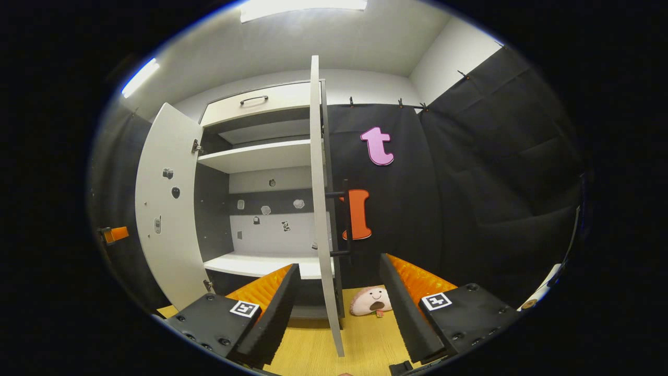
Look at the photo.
**Question:** As seen in the photo, which lies farther from the camera: the small plush toy at x=370, y=302 or point x=469, y=183?
a) the small plush toy at x=370, y=302
b) point x=469, y=183
**Answer:** b) point x=469, y=183

**Question:** From the camera, how far is point x=305, y=82?
a) 0.285 m
b) 0.552 m
**Answer:** b) 0.552 m

**Question:** Which one's nearer, point x=342, y=77 or point x=240, y=120?
a) point x=342, y=77
b) point x=240, y=120
**Answer:** b) point x=240, y=120

**Question:** What's the depth of point x=297, y=163 in this frame?
a) 2.648 m
b) 1.710 m
c) 0.713 m
d) 1.104 m
**Answer:** c) 0.713 m

